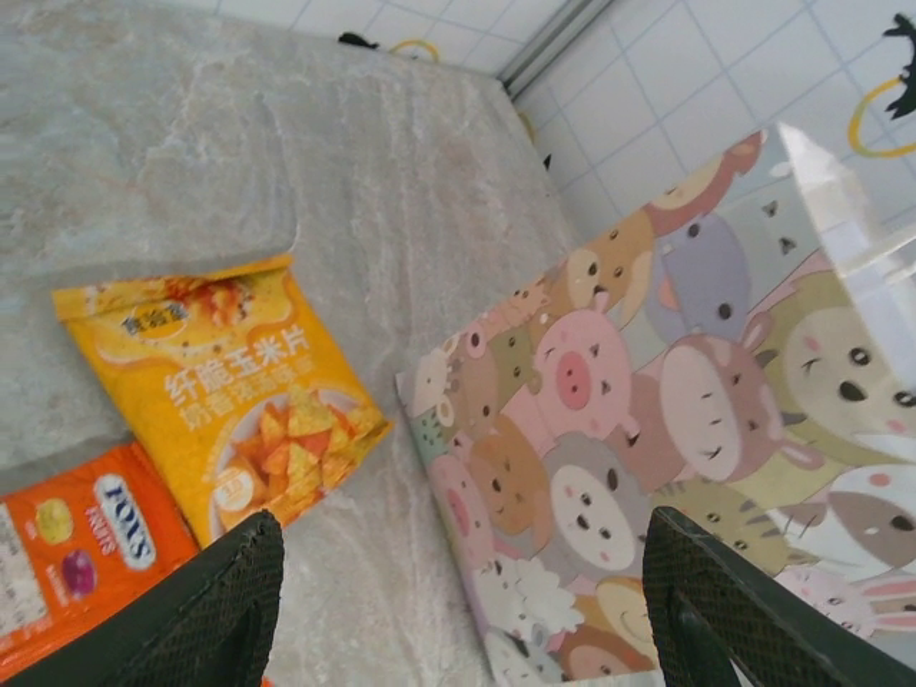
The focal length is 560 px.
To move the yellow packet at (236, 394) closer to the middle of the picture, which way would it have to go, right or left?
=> right
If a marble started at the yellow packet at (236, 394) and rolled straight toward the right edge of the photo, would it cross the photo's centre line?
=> yes
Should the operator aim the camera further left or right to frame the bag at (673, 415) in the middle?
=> right
